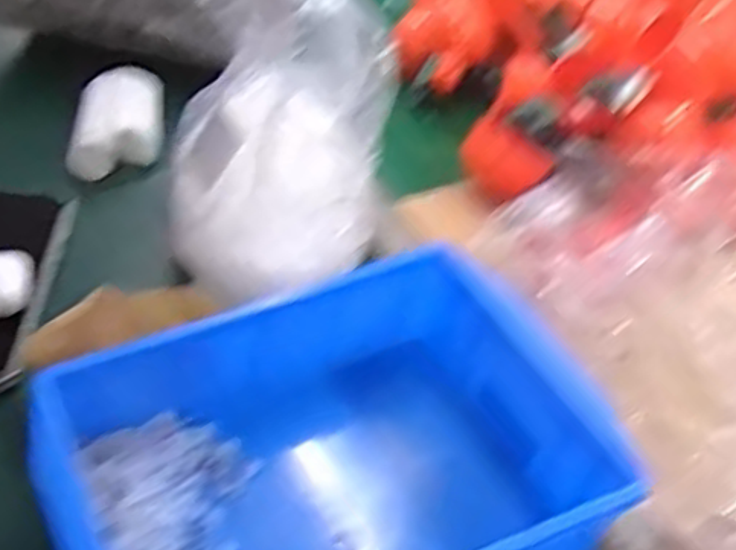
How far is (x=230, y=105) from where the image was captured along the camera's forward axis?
0.502 meters

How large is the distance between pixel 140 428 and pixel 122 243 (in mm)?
151

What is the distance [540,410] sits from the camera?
495 millimetres

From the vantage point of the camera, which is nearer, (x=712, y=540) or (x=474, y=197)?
(x=712, y=540)

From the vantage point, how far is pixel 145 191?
2.019 ft

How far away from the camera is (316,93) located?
1.636ft

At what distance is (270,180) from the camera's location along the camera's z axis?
1.676ft

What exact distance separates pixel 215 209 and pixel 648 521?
0.285 meters

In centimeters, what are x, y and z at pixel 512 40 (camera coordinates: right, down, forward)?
(11.5, -18.8, 74.6)

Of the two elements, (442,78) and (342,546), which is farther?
(442,78)

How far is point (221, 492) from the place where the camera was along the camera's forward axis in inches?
18.06

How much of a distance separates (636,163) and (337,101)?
0.234 metres

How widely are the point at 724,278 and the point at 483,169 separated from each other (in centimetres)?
20.6

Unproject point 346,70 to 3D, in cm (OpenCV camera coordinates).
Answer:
(-1.2, -11.1, 49.8)

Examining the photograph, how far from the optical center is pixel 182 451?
0.469 m

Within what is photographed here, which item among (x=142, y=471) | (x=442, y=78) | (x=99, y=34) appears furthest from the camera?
(x=442, y=78)

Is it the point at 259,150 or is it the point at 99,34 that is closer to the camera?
the point at 259,150

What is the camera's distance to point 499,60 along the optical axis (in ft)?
2.456

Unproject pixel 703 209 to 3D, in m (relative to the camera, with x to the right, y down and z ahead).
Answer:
(0.189, -0.037, 0.536)

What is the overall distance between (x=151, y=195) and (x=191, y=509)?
9.62 inches

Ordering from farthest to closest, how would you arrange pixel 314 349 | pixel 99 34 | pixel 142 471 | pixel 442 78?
pixel 442 78
pixel 99 34
pixel 314 349
pixel 142 471

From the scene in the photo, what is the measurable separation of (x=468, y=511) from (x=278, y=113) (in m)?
0.235

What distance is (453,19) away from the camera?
749mm
